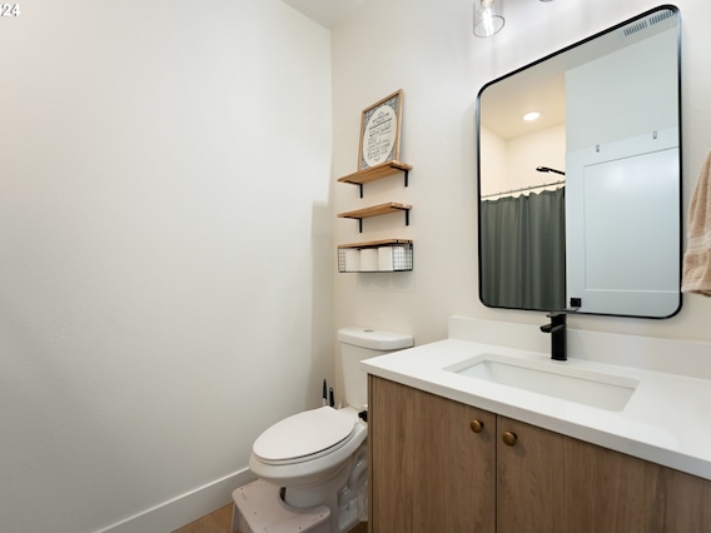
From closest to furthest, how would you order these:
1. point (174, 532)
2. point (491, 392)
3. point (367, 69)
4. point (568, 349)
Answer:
1. point (491, 392)
2. point (568, 349)
3. point (174, 532)
4. point (367, 69)

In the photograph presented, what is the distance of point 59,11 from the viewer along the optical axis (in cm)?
130

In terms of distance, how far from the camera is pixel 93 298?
1.37 metres

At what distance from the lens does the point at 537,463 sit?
2.40 feet

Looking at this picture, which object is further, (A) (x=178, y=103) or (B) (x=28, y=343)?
(A) (x=178, y=103)

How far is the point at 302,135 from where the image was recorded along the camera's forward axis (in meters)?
2.03

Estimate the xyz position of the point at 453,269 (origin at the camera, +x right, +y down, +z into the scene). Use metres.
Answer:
(0.45, 0.01, 1.50)

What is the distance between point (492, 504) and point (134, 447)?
4.73ft

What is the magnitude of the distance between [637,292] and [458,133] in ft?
3.02

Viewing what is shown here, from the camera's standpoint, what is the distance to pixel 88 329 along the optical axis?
53.3 inches

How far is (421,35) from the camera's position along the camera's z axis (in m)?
1.62

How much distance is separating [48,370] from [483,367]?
1.63 m

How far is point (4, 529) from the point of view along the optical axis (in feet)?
3.92

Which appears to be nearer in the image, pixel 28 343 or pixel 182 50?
pixel 28 343

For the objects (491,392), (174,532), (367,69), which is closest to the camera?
(491,392)

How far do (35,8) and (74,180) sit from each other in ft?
2.07

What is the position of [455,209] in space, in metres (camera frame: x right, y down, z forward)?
(0.46, -0.26, 1.50)

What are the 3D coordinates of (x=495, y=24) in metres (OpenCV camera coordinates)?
(0.53, -0.91, 1.24)

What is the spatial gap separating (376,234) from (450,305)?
23.7 inches

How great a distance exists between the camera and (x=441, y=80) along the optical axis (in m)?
1.54

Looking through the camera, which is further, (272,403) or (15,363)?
(272,403)

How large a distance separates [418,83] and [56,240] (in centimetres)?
170

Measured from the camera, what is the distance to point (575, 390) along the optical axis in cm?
102
